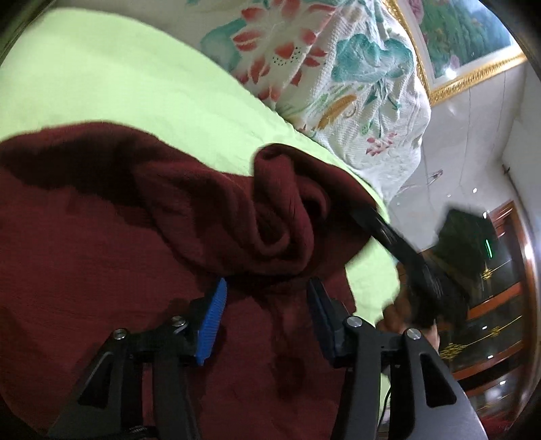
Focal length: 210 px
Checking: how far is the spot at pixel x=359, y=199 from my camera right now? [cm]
15.8 cm
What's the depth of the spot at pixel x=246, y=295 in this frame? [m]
0.184 m
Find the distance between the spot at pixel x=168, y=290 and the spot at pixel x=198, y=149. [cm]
15.0 cm
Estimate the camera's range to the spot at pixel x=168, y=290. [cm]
13.7 cm
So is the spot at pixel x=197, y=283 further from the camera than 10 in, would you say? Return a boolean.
false
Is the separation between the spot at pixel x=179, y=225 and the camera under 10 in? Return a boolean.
true
